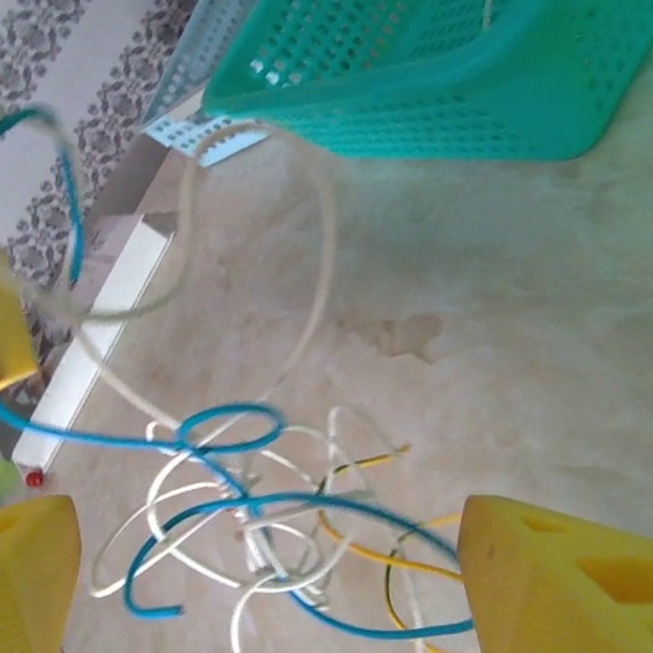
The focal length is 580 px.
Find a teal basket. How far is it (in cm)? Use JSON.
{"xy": [369, 51], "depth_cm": 42.7}
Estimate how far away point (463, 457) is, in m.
0.24
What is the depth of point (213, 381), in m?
0.41
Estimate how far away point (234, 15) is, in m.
0.67
